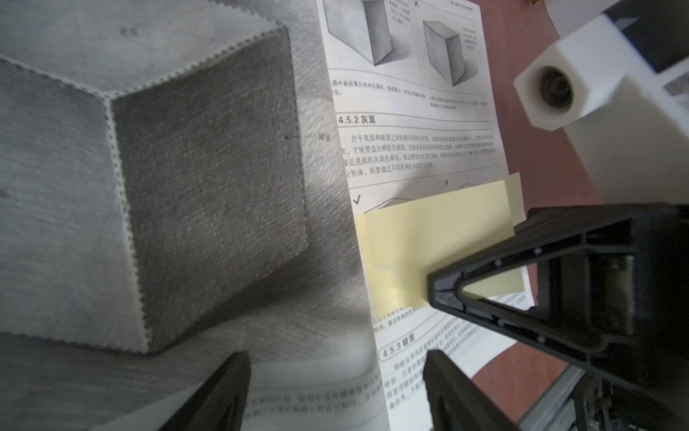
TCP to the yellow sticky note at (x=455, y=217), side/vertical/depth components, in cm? 6.6cm to the right, 2.6cm up, 6.1cm forward
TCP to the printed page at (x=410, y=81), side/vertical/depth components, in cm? 4.6cm to the right, 9.2cm up, 11.6cm forward
